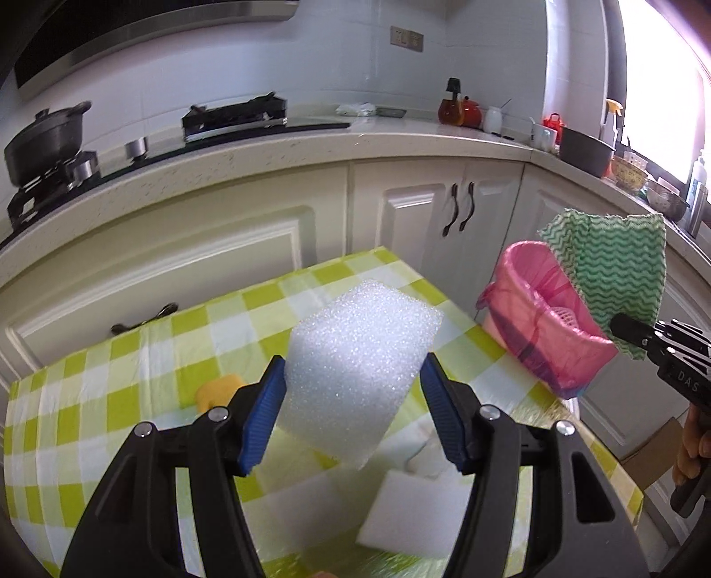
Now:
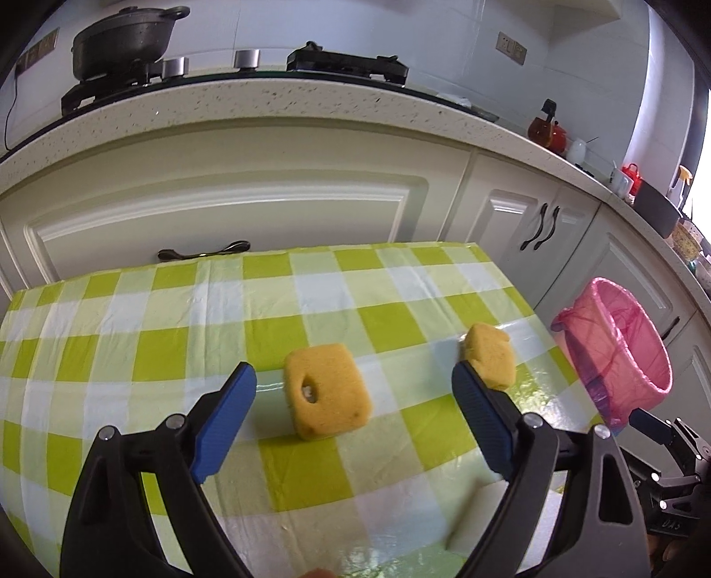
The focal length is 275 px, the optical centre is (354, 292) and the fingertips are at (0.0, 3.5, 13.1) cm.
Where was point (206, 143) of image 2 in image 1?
[118, 235]
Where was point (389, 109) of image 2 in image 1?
[243, 161]
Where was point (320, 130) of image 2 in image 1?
[199, 198]
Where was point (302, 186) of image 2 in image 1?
[202, 246]
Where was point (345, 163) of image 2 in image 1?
[229, 217]
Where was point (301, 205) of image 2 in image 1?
[206, 262]
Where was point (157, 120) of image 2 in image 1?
[77, 229]
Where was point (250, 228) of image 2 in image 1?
[175, 291]
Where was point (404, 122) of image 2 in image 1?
[262, 166]
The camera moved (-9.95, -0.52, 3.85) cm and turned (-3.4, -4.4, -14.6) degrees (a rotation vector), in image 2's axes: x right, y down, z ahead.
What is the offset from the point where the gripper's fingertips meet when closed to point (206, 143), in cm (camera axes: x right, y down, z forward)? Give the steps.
In image 1: (118, 235)
Lens distortion: too large to triangulate
Depth ≈ 22.4 cm
Right of the camera ≈ -15.3 cm
Down from the camera ≈ -15.4 cm
Offset = (right, down, depth) - fingertips = (-15.3, -15.4, 22.4) - (0.0, 3.5, 13.1) = (-15.3, -18.9, 9.3) cm
Between the fingers? no
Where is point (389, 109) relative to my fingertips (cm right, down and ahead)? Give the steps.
In image 1: (243, 161)
Lens distortion: too large to triangulate
Depth ≈ 23.7 cm
Right of the camera ≈ 3.6 cm
Down from the camera ≈ -19.0 cm
Offset = (right, down, depth) - fingertips = (3.6, -19.0, 23.7) - (0.0, 3.5, 13.1) = (3.6, -22.5, 10.6) cm
Between the fingers? no
